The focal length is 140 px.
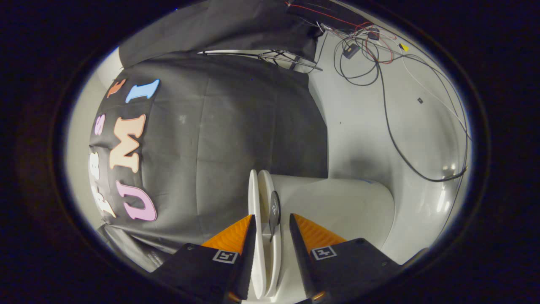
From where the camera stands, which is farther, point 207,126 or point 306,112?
point 306,112

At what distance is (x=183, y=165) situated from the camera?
0.519m

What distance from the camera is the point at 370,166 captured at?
375mm

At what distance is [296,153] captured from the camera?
1.960ft

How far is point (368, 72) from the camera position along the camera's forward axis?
0.315 metres

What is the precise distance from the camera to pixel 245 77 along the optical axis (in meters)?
0.598

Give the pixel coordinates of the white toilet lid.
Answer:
[258,228]

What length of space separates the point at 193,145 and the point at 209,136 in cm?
8.9

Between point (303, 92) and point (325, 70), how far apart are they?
218 millimetres

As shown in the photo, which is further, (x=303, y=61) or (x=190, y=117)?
(x=303, y=61)

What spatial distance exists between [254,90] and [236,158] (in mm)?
387

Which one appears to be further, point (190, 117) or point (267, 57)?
point (267, 57)

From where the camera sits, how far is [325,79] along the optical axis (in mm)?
612

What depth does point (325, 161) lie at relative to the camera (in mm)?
615

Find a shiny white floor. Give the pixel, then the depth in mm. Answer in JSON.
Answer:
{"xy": [358, 126], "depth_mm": 431}

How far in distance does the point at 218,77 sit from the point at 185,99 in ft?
0.704

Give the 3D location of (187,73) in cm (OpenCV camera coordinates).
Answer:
(-48.9, -52.6, 50.0)

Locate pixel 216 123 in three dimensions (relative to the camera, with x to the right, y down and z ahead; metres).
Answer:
(-0.250, -0.156, 0.539)

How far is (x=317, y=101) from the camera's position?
2.364 ft
